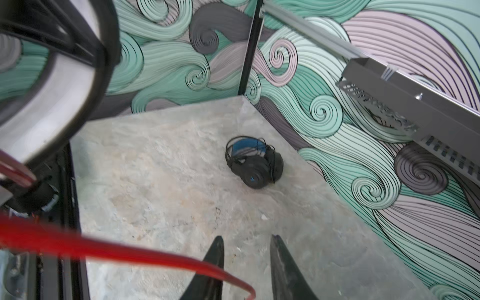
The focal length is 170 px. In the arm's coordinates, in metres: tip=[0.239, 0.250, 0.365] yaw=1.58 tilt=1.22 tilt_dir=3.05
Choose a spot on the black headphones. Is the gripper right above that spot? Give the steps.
Black headphones: at (259, 170)
Spot straight below the gripper: (198, 294)
Gap right in the picture ≈ 0.123 m
Gap up in the picture ≈ 0.265 m
Picture right, in the arm's axes = (cos(yaw), sin(yaw)) = (cos(1.58), sin(1.58)) = (-0.009, 1.000)
Picture up, in the arm's axes = (-sin(yaw), cos(yaw)) = (-1.000, -0.009)
Move = gap right × picture right + gap up × picture up = 0.123 × (-0.009, 1.000) + 0.265 × (-1.000, -0.009) = (-0.266, 0.121) m
Target = tip + move = (0.239, 0.250) + (-0.266, 0.121) = (-0.027, 0.371) m
Distance to move = √((-0.266)² + 0.121²) = 0.292 m
Lined up (within 0.02 m)? 0.292 ≥ 0.02, so no
